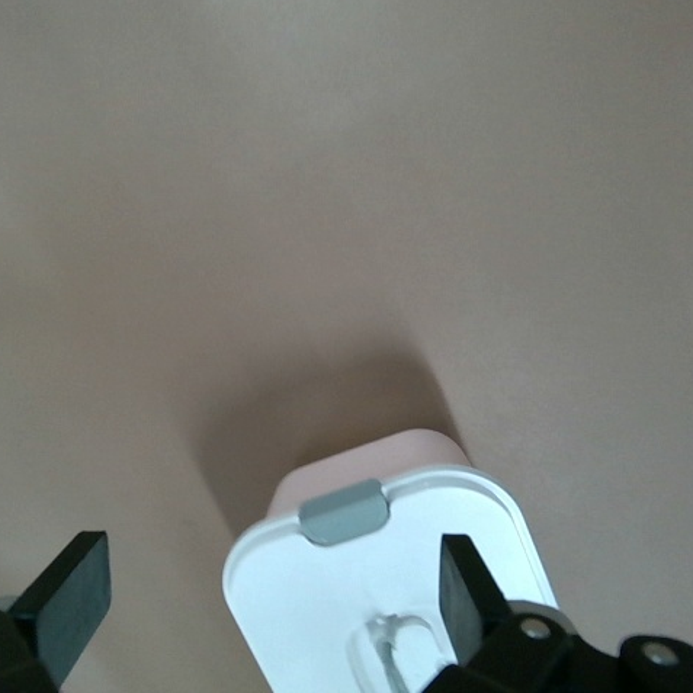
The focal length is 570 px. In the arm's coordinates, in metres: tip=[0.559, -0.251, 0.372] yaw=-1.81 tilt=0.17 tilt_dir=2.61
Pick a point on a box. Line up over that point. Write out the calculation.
Box: at (391, 578)
Going straight down, the gripper lands at: (318, 314)
Error right in the picture ≈ 0.058 m
Error up in the picture ≈ -0.174 m
Picture right, in the arm's axes = (cos(yaw), sin(yaw)) = (cos(-1.81), sin(-1.81)) = (-0.237, -0.972)
Picture up, in the arm's axes = (-sin(yaw), cos(yaw)) = (0.972, -0.237)
Move = error right × picture right + error up × picture up = 0.058 × (-0.237, -0.972) + (-0.174) × (0.972, -0.237) = (-0.183, -0.015) m
Target = tip + move = (0.559, -0.251) + (-0.183, -0.015) = (0.376, -0.266) m
Distance to move = √((-0.183)² + (-0.015)²) = 0.184 m
Already lined up (within 0.02 m)? 0.184 ≥ 0.02, so no
